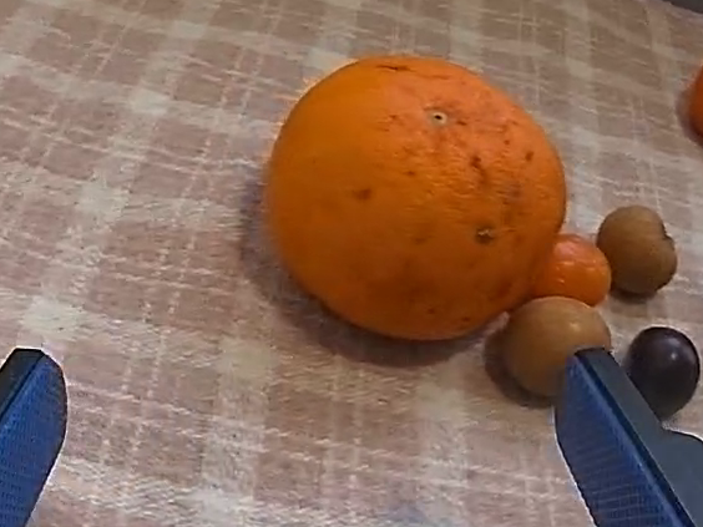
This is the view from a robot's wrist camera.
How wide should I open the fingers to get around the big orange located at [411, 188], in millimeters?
69 millimeters
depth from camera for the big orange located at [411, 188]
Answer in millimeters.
163 millimeters
